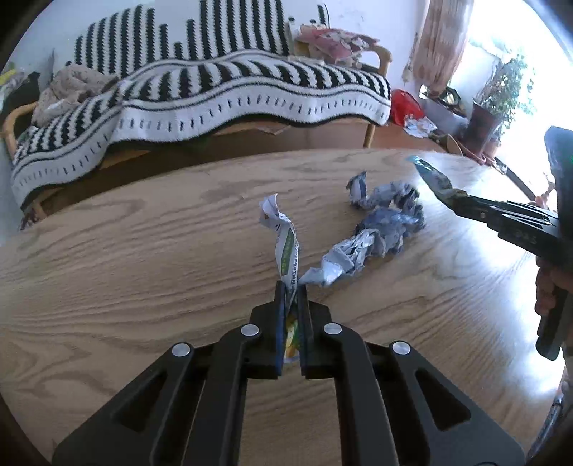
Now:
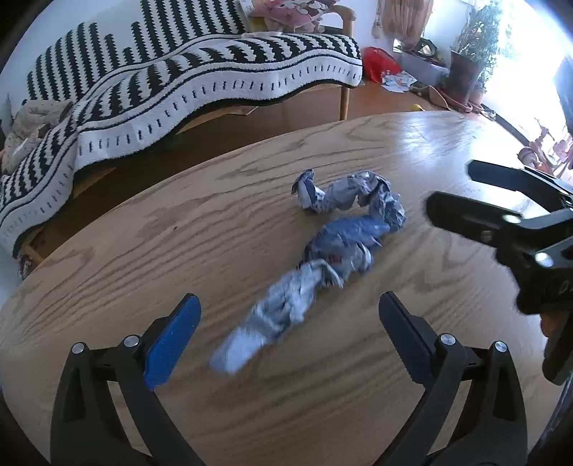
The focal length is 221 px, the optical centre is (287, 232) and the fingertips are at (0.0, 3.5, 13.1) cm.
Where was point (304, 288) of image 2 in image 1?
[365, 244]
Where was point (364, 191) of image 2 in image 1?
[401, 194]
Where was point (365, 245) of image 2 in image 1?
[400, 231]
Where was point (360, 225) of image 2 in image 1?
[399, 214]
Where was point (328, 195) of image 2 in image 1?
[374, 194]
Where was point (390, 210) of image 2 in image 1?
[417, 212]
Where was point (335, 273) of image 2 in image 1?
[383, 242]
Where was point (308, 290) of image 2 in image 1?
[366, 248]
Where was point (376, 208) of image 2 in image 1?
[409, 207]
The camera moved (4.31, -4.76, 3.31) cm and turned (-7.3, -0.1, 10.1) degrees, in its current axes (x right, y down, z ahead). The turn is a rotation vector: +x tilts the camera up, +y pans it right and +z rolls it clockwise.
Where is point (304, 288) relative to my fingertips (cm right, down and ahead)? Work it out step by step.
In image 1: (365, 244)
Lens distortion: small
Without the rotation = (365, 244) rotated by (7.3, 0.1, -10.1) degrees = (364, 202)
Disparity in y = 202 − 288 = -86 px
Pixels from centre = 202 − 232 = -30 px
Depth = (focal length × move down − pixels from centre × move ahead) ÷ disparity = (221 × (-4.76) − (-30) × 3.31) ÷ (-86) = (-1051.96 − (-99.3)) ÷ (-86) = -952.66 ÷ (-86) = 11.1 cm
Right of the camera = (x − centre x) × depth ÷ focal length = (304 − 287) × 11.1 ÷ 221 = 0.9 cm
Down from the camera = (y − centre y) × depth ÷ focal length = (288 − 232) × 11.1 ÷ 221 = 2.8 cm
Offset = (right, down, depth) − fingertips = (0.9, 2.8, 11.1) − (0.0, 3.5, 13.1) = (0.9, -0.7, -2.0) cm
Between the fingers? maybe
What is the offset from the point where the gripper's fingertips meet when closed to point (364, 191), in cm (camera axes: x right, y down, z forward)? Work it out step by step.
In image 1: (401, 194)
Lens distortion: too large to triangulate
Depth by eye ≈ 13.8 cm
Right of the camera ≈ 5.1 cm
Down from the camera ≈ -2.7 cm
Offset = (right, down, depth) − fingertips = (5.1, -2.7, 13.8) − (0.0, 3.5, 13.1) = (5.1, -6.2, 0.7) cm
Between the fingers? no
